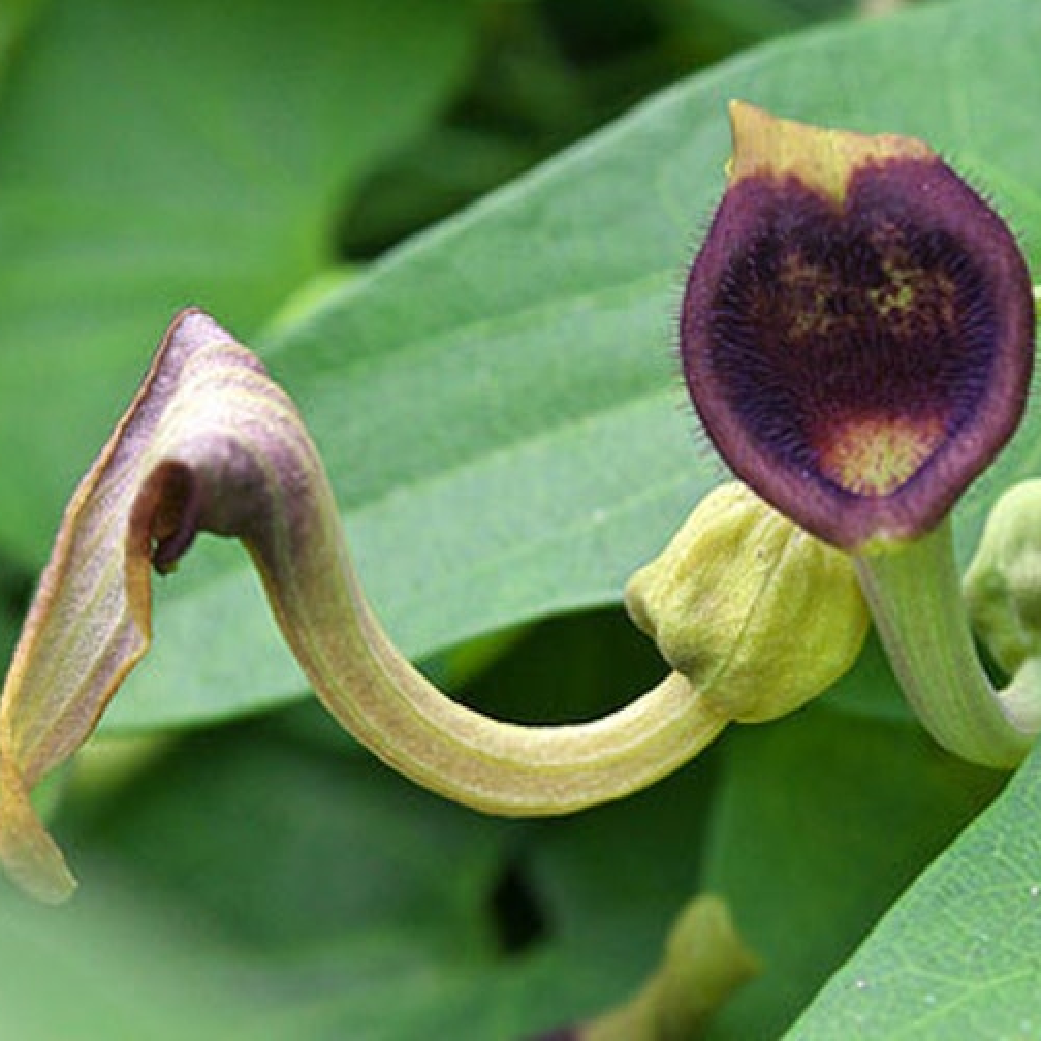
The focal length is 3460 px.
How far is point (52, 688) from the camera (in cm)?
14.7
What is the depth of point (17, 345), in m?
0.260
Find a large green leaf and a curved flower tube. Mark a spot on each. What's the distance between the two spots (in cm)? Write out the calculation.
Large green leaf: at (577, 317), depth ≈ 19.4 cm
Curved flower tube: at (317, 608), depth ≈ 14.7 cm
Difference in the image plane ≈ 1.8 cm
Depth difference = 19.4 - 14.7 = 4.7 cm
Distance = √(difference in the image plane² + depth difference²) = √(1.8² + 4.7²) = 5.0 cm
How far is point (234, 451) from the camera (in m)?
0.142
